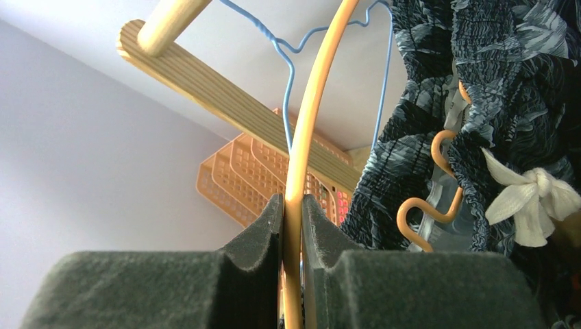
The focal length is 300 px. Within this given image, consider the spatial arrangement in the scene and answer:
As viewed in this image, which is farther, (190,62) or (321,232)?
(190,62)

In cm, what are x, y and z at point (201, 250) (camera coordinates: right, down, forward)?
(-25.4, 21.7, 79.7)

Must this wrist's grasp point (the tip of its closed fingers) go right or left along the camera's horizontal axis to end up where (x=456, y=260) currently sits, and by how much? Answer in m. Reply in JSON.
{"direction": "right", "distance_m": 0.020}

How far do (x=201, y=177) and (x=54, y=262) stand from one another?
0.36m

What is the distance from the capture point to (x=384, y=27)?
41.8cm

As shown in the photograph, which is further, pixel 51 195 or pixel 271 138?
pixel 51 195

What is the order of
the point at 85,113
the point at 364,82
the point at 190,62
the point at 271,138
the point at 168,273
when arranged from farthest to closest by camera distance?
the point at 85,113 → the point at 364,82 → the point at 271,138 → the point at 190,62 → the point at 168,273

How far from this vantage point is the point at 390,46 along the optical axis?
0.45m

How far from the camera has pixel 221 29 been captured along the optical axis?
18.61 inches

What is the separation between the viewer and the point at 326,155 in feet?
1.61

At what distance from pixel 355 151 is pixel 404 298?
2.598ft

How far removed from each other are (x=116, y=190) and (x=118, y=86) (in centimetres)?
26.0

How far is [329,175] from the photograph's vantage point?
49.0 cm

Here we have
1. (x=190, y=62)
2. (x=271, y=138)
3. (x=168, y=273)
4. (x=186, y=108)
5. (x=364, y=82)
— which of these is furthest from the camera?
(x=186, y=108)

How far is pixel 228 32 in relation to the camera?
476mm

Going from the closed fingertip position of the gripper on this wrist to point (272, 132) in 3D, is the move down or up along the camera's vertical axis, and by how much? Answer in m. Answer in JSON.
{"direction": "up", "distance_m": 0.066}

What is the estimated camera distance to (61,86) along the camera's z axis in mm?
652

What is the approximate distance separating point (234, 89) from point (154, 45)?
0.349 feet

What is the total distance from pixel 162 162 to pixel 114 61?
0.837ft

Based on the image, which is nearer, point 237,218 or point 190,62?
point 190,62

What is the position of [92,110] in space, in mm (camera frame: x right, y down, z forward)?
(-472, -138, 681)

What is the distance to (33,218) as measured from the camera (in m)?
0.58

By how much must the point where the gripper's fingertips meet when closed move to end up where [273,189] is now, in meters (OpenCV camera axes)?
(-0.058, 0.036, 0.614)

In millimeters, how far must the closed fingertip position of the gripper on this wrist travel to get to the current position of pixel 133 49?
258

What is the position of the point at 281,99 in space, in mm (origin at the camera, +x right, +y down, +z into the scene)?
(-32, -151, 640)

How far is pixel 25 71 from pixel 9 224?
0.32 meters

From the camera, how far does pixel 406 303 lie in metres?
0.03
